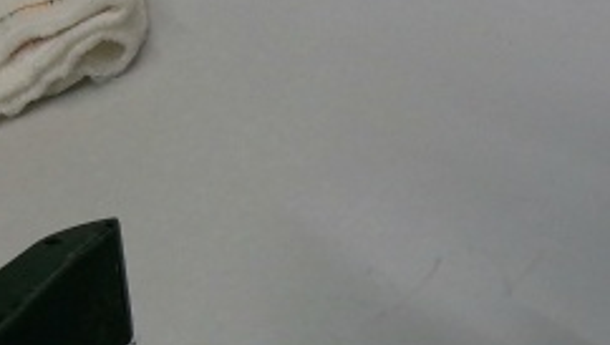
In this image, the depth of the spot at x=155, y=31 is roughly 0.233 metres.
The distance from the spot at x=192, y=225 to the spot at x=86, y=13 is 0.106 metres.
In camera coordinates, the spot at x=167, y=1 has a depth of 0.245 metres.
Going straight from the spot at x=397, y=283 to the spot at x=397, y=64 covers 0.082 metres.
In this image, the depth of the spot at x=397, y=64 is roughly 0.187 metres.
Seen from the camera, of the spot at x=86, y=13 and the spot at x=192, y=225 the further one is the spot at x=86, y=13.
Measured in 3D, the distance from the spot at x=253, y=326 to the spot at x=155, y=31 is 0.143 metres.
